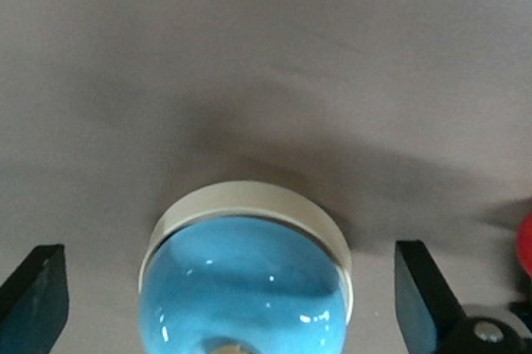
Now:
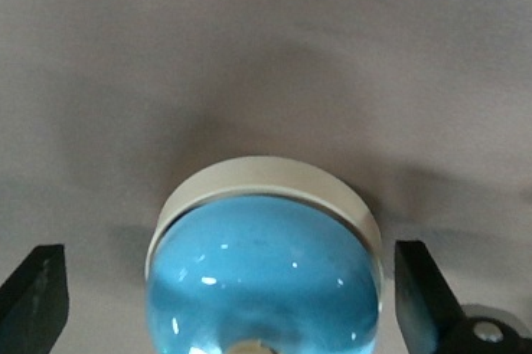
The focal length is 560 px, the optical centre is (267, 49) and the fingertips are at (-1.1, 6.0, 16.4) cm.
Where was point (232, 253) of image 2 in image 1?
[216, 267]
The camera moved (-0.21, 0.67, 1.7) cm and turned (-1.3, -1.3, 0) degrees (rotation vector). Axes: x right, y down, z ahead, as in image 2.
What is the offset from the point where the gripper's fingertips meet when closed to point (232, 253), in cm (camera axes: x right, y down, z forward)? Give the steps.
In image 1: (216, 267)
Lens distortion: small
Corrected for the turn = (216, 267) rotated by (1.3, 1.3, 0) degrees = (229, 252)
Disparity in x = 229 - 232 = -3 px, too small to triangulate
Estimated depth ≈ 12.0 cm
Right of the camera = (x - centre x) * depth / focal length = (232 - 267) * 12.0 / 560 = -0.8 cm
Down from the camera = (y - centre y) * depth / focal length = (253 - 49) * 12.0 / 560 = 4.4 cm
Offset = (right, down, depth) - fingertips = (-0.8, 4.4, 12.0) - (-1.1, 6.0, 16.4) = (0.3, -1.6, -4.4) cm
Between the fingers? no
